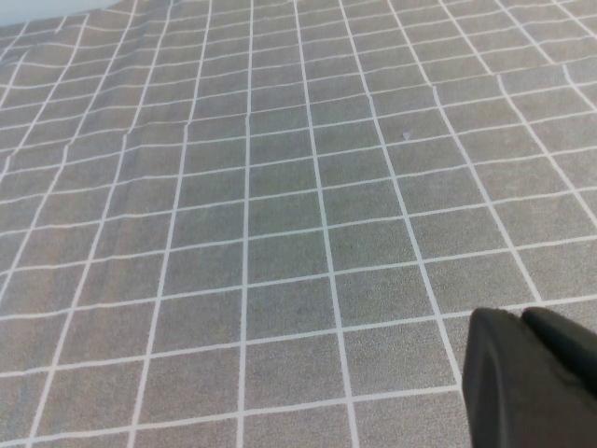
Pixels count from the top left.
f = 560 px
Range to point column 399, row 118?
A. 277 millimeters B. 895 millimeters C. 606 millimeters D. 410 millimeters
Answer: D. 410 millimeters
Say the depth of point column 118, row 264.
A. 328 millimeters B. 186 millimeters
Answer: A. 328 millimeters
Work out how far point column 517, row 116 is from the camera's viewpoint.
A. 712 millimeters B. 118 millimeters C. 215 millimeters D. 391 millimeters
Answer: D. 391 millimeters
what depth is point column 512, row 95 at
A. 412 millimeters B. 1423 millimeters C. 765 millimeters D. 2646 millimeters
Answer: A. 412 millimeters
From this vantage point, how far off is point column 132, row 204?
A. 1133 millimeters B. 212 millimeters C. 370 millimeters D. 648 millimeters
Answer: C. 370 millimeters
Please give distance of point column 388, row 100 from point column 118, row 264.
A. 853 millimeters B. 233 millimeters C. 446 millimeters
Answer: B. 233 millimeters
